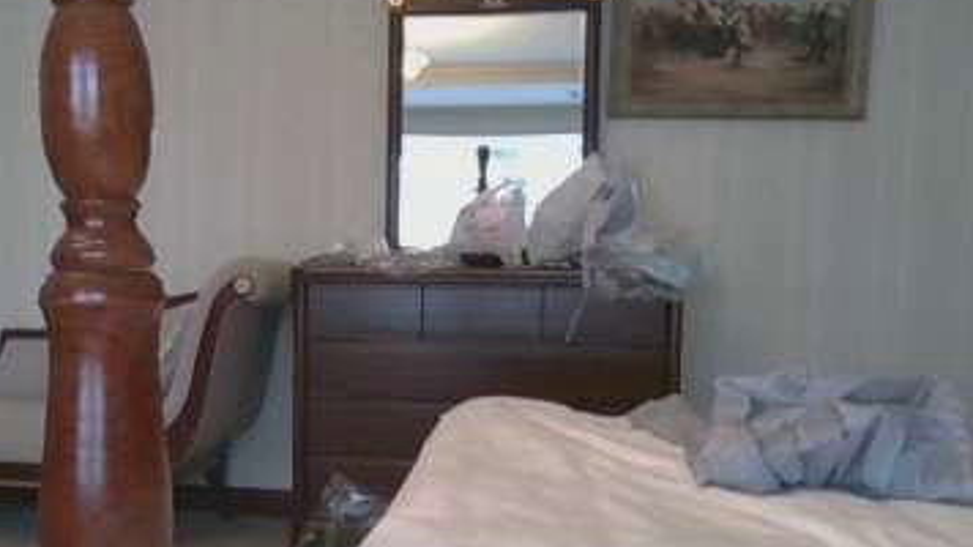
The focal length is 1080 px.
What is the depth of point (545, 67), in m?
3.582
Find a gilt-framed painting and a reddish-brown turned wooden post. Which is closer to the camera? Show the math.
Gilt-framed painting: at (742, 23), depth ≈ 349.3 cm
Reddish-brown turned wooden post: at (102, 488), depth ≈ 76.0 cm
Depths: 76.0 < 349.3
Closer to the camera: reddish-brown turned wooden post
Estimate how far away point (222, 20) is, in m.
3.806
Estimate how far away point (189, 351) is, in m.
3.144
